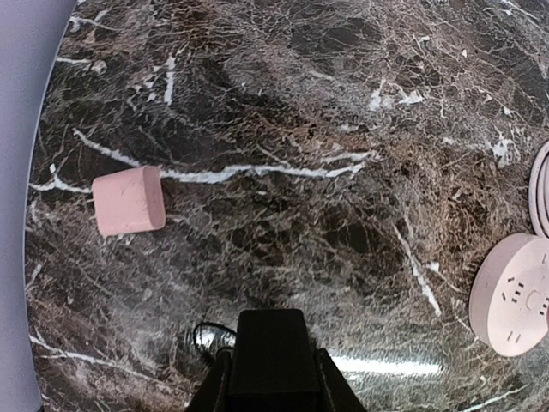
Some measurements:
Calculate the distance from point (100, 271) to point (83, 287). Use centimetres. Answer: 2.7 cm.
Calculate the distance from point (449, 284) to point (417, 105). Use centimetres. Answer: 13.7 cm.
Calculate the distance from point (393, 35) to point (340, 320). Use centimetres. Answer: 21.6 cm.
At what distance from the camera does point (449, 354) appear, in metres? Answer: 0.193 m.
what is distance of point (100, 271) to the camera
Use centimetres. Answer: 20.7 cm.
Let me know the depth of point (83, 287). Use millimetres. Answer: 209 mm.
